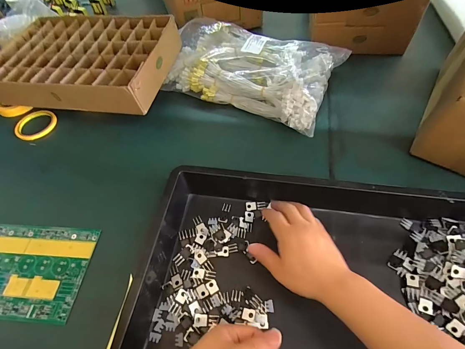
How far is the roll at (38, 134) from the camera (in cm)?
64.5
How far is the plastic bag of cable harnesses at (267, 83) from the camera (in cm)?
62.9
